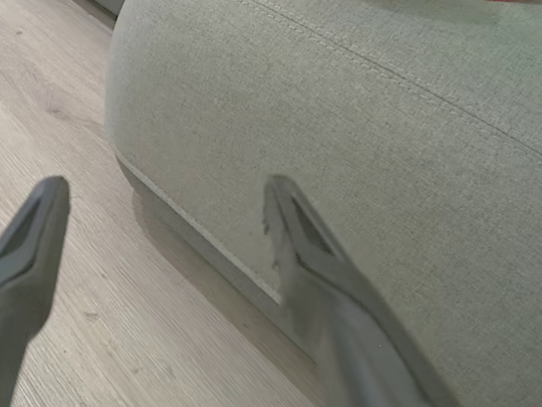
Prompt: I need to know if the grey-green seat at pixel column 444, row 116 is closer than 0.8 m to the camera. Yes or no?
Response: yes

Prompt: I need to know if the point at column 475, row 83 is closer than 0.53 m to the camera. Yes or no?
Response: yes

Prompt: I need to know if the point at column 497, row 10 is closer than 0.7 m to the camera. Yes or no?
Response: yes

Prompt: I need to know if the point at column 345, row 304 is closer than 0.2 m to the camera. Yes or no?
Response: yes

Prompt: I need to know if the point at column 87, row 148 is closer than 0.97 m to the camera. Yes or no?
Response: yes

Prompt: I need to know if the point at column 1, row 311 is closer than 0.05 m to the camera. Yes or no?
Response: no

